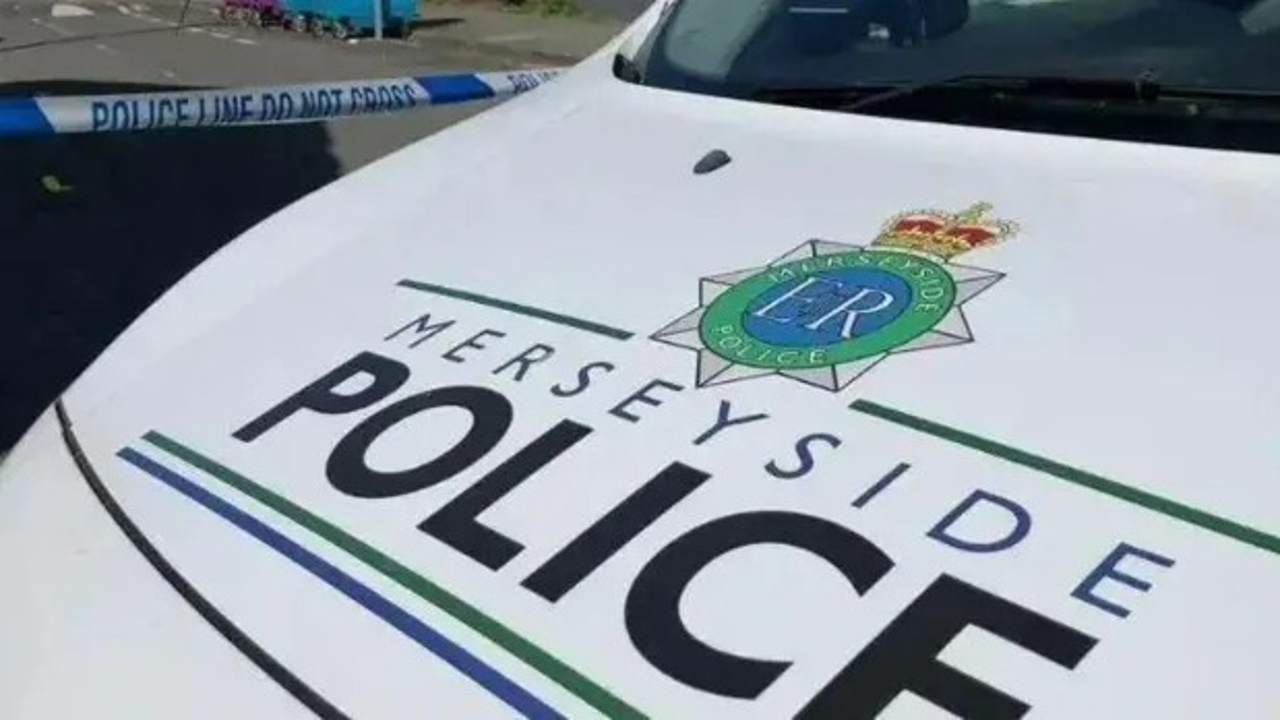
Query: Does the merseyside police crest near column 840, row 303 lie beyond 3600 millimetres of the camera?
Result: no
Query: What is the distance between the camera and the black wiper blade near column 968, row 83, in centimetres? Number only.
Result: 236.8
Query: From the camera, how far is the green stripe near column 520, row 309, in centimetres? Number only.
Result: 217.8
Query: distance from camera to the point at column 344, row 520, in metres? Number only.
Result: 1.957
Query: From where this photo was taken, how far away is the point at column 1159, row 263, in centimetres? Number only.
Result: 196.2
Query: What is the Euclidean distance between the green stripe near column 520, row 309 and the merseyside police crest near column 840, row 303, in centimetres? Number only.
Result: 30.8
